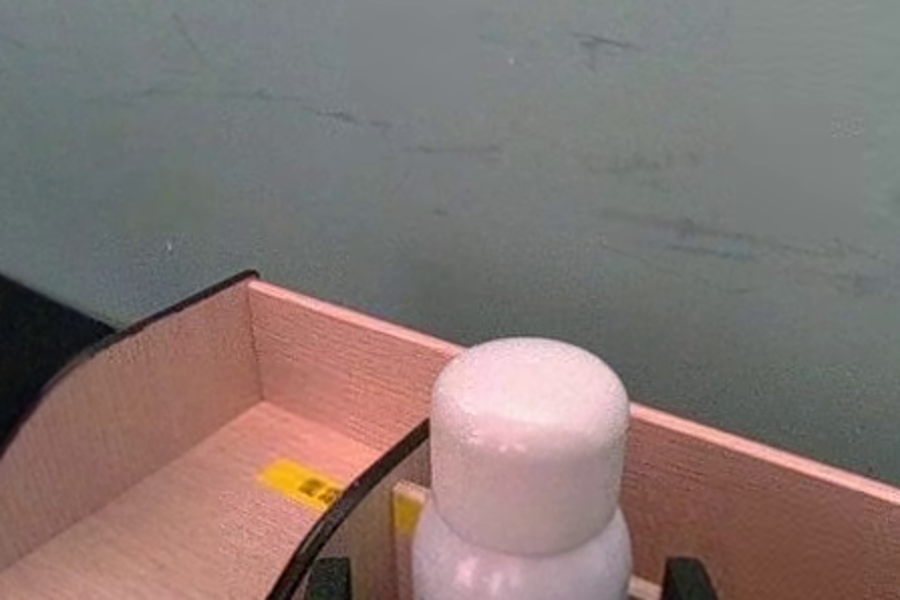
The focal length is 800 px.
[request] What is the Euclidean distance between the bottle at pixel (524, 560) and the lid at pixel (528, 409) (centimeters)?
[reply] 2.8 cm
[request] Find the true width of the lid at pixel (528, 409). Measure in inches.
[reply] That'd be about 1.3 in.
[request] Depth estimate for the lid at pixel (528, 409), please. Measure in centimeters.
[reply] 13.5 cm from the camera.
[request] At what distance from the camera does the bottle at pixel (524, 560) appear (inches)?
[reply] 5.6 in.
